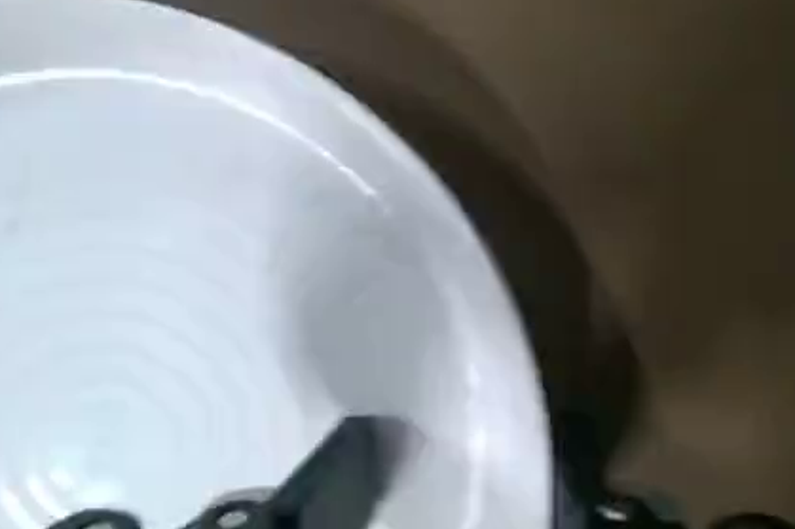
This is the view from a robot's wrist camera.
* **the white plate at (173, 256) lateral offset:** 2.3 in left
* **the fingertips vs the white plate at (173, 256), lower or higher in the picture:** lower
